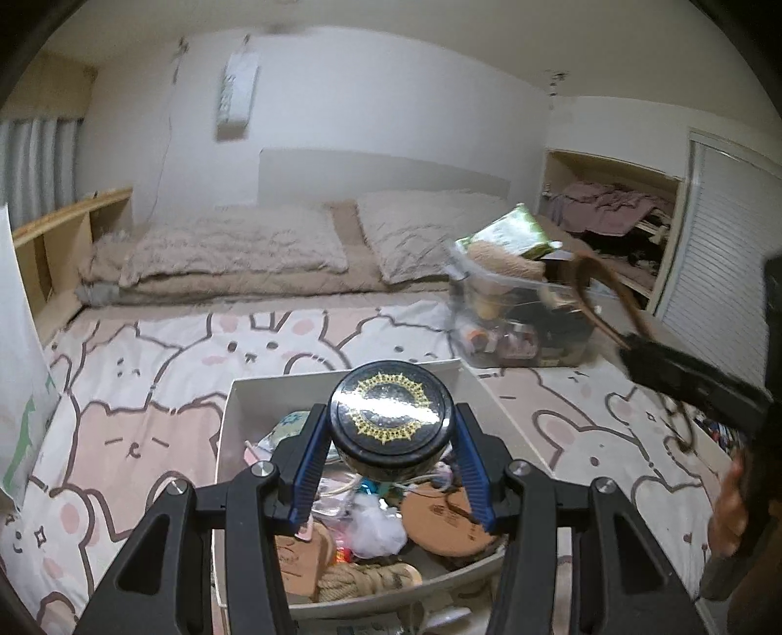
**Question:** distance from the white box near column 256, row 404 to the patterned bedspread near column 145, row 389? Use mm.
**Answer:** Somewhere around 269 mm.

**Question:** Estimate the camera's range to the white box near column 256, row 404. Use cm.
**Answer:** Depth: 34.8 cm.

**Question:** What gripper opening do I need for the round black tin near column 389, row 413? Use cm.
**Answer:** About 4.4 cm.

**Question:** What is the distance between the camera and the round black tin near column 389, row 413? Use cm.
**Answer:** About 10.7 cm.

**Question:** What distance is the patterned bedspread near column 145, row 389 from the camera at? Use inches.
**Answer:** 15.7 in.

